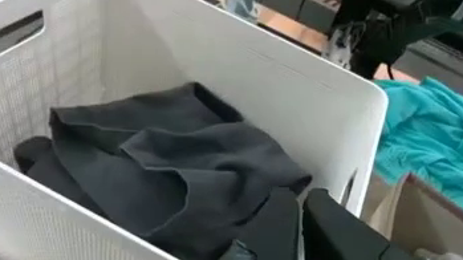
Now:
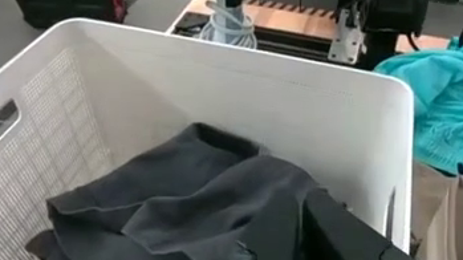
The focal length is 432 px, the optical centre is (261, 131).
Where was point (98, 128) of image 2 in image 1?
[100, 65]
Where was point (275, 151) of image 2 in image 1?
[256, 124]
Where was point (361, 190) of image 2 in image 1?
[325, 171]
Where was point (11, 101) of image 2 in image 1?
[40, 12]
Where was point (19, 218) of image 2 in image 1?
[14, 121]
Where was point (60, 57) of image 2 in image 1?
out of view
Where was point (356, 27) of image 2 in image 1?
[345, 47]
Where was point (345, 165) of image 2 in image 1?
[314, 152]
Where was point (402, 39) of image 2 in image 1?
[383, 67]
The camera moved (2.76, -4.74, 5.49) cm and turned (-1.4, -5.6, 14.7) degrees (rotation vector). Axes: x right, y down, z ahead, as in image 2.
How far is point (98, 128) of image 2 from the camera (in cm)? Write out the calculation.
Match in image 1: (100, 65)
Lens distortion: small
Without the rotation = (100, 65) rotated by (1.4, 5.6, -14.7) degrees = (133, 93)
Parallax in x = 133 - 98 = 35 px
Pixels from centre = 133 - 261 = -128 px
Depth = (focal length · move right - pixels from centre · move ahead) / parallax = (432 · 2.76 - (-128) · 5.49) / 35 = (1192.32 - (-702.72)) / 35 = 1895.04 / 35 = 54.1 cm
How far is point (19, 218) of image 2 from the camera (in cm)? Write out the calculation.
Match in image 1: (14, 121)
Lens distortion: small
Without the rotation = (14, 121) rotated by (1.4, 5.6, -14.7) degrees = (71, 166)
Parallax in x = 71 - 19 = 52 px
Pixels from centre = 71 - 261 = -190 px
Depth = (focal length · move right - pixels from centre · move ahead) / parallax = (432 · 2.76 - (-190) · 5.49) / 52 = (1192.32 - (-1043.1)) / 52 = 2235.42 / 52 = 43.0 cm
